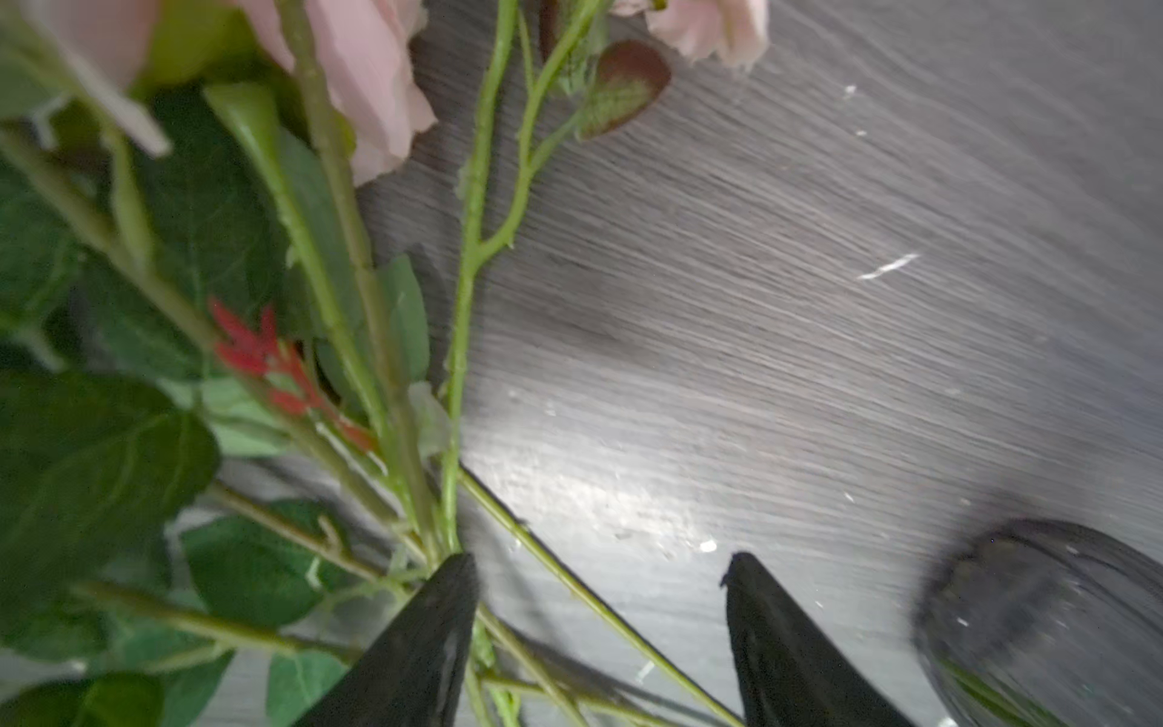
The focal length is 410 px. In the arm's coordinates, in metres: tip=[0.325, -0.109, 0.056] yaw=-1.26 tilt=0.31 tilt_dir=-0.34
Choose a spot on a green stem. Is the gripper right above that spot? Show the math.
Green stem: at (478, 491)
Going straight down, the gripper lands at: (566, 475)
Offset right in the picture ≈ -0.029 m
Offset up in the picture ≈ -0.001 m
Picture right, in the arm's axes = (cos(yaw), sin(yaw)) = (cos(-1.26), sin(-1.26)) = (0.306, -0.952)
Picture up, in the arm's axes = (-sin(yaw), cos(yaw)) = (0.952, 0.306)
Move = offset right × picture right + offset up × picture up = -0.029 × (0.306, -0.952) + (-0.001) × (0.952, 0.306) = (-0.010, 0.027) m
Goal = tip + move = (0.325, -0.109) + (-0.010, 0.027) = (0.315, -0.082) m
Distance to move = √((-0.010)² + 0.027²) = 0.029 m
Lined up (within 0.02 m)? 0.029 ≥ 0.02, so no
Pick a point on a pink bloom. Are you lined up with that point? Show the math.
Pink bloom: at (365, 31)
Going straight down, the gripper lands at: (566, 475)
Offset right in the picture ≈ -0.037 m
Offset up in the picture ≈ 0.102 m
Picture right, in the arm's axes = (cos(yaw), sin(yaw)) = (cos(-1.26), sin(-1.26)) = (0.306, -0.952)
Picture up, in the arm's axes = (-sin(yaw), cos(yaw)) = (0.952, 0.306)
Move = offset right × picture right + offset up × picture up = -0.037 × (0.306, -0.952) + 0.102 × (0.952, 0.306) = (0.086, 0.066) m
Goal = tip + move = (0.325, -0.109) + (0.086, 0.066) = (0.411, -0.043) m
Distance to move = √(0.086² + 0.066²) = 0.108 m
Lined up (within 0.02 m)? 0.108 ≥ 0.02, so no
